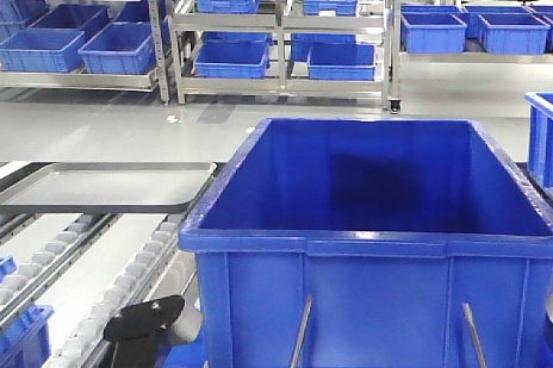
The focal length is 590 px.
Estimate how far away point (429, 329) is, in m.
0.56
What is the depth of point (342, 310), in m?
0.55
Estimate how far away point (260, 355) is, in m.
0.57
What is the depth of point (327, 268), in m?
0.54
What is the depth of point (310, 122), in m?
0.96
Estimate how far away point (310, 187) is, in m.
0.98
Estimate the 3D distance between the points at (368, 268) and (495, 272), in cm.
11.5
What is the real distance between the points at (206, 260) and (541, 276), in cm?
30.6
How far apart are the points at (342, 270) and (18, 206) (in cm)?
74.4
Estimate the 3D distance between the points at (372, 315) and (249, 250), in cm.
13.1
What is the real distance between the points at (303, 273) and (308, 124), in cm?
45.4
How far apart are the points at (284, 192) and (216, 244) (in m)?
0.48
